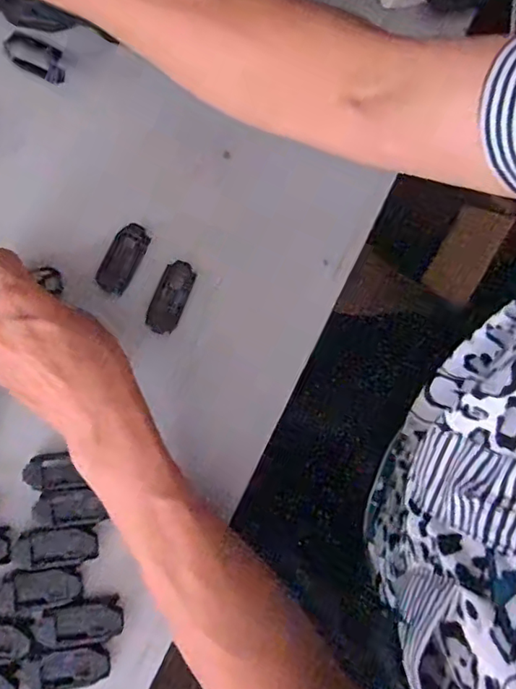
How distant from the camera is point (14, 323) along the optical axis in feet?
0.90

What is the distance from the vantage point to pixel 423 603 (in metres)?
0.28

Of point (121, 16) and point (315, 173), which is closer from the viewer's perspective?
point (121, 16)

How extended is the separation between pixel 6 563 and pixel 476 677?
0.821ft

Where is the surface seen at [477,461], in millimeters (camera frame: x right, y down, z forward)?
(103, 55, 288)

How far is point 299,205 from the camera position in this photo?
40.2cm

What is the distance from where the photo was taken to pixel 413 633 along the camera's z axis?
0.27 meters

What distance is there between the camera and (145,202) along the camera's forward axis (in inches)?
15.41

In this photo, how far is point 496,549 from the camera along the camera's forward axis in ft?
0.88

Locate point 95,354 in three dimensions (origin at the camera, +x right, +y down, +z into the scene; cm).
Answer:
(-9.1, 0.5, 29.0)

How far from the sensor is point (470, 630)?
10.17 inches

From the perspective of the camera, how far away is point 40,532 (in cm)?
32.8

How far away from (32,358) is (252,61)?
0.671 ft

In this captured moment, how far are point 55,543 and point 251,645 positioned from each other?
0.13 metres

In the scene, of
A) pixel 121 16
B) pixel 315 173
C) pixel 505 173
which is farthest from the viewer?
pixel 315 173

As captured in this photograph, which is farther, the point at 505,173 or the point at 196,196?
the point at 196,196

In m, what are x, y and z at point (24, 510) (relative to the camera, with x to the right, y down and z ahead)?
(-0.146, 0.101, 0.327)

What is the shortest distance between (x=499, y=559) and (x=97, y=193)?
0.33m

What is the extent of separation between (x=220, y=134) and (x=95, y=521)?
277 mm

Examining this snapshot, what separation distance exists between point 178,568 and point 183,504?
0.108ft

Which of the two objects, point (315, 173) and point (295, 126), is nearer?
point (295, 126)

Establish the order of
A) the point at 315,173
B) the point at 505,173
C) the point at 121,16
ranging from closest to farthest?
the point at 505,173
the point at 121,16
the point at 315,173

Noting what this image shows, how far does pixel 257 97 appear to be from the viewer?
31.1cm
